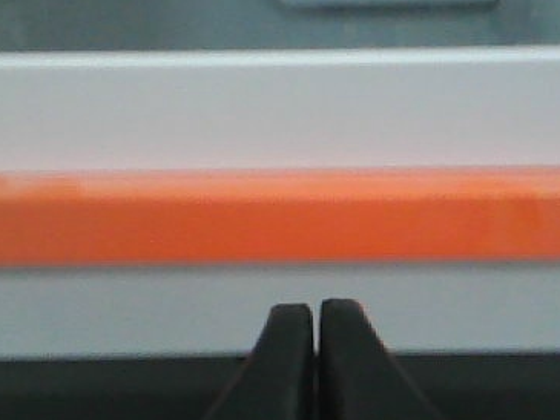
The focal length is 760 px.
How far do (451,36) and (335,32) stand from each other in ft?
0.482

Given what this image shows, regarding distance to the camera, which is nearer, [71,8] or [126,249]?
[126,249]

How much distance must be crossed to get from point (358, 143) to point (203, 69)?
5.5 cm

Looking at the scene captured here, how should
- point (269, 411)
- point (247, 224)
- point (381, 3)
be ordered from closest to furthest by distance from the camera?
point (269, 411) → point (247, 224) → point (381, 3)

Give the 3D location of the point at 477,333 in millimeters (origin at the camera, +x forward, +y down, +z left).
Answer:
(252, 41, -66)

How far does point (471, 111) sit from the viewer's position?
239 millimetres

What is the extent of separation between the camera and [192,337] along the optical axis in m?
0.259

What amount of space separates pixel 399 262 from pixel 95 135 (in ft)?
0.350

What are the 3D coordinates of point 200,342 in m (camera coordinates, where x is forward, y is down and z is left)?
(0.260, 0.045, 0.027)

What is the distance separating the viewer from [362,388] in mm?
91

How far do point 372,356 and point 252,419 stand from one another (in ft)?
0.066

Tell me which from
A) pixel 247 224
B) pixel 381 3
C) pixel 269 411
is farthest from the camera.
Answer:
pixel 381 3

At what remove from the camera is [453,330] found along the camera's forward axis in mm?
252

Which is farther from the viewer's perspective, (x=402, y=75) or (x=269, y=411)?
(x=402, y=75)

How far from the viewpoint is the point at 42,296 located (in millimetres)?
255

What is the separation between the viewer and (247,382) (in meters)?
0.093

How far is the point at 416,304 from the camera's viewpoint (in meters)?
0.250

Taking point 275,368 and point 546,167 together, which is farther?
point 546,167

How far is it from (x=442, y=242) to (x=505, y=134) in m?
0.042

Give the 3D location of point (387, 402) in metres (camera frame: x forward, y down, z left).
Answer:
(0.087, 0.022, -0.012)

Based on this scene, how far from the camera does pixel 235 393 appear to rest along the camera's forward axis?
3.58 inches

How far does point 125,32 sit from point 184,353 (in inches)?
30.18

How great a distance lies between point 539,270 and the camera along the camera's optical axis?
0.243 metres
